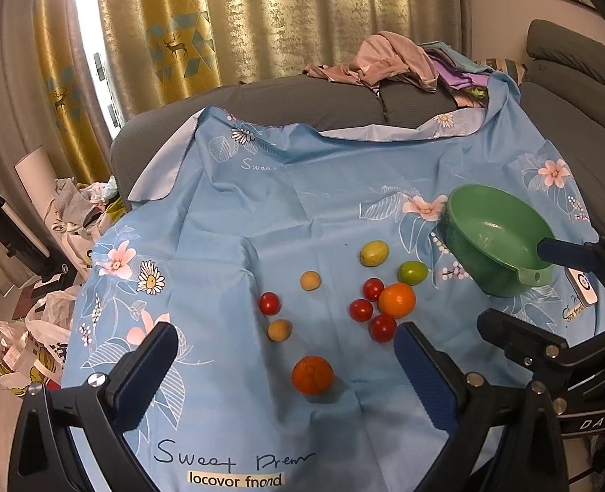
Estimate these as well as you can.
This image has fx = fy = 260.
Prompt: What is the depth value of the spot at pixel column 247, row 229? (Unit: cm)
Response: About 41.9 cm.

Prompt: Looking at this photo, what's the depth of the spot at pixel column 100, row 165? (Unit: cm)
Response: About 81.7 cm.

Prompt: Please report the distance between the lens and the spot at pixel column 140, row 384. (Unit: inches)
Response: About 2.6 in.

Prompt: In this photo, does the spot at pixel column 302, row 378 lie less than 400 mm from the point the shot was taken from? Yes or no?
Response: Yes.

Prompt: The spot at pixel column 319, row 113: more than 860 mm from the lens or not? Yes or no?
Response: No.

